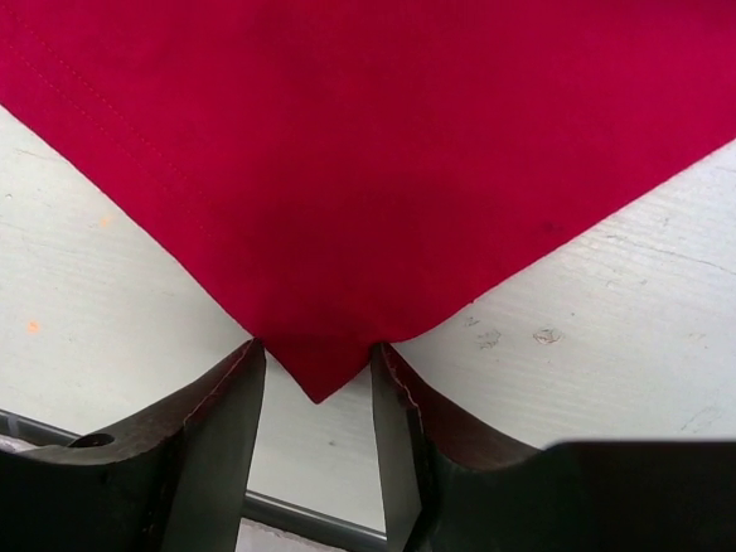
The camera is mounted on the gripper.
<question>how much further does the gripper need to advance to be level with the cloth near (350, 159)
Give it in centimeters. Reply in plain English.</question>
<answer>Projected onto the approach axis, the distance from the fingertips to the cloth near (350, 159) comes to 2.2 cm.</answer>
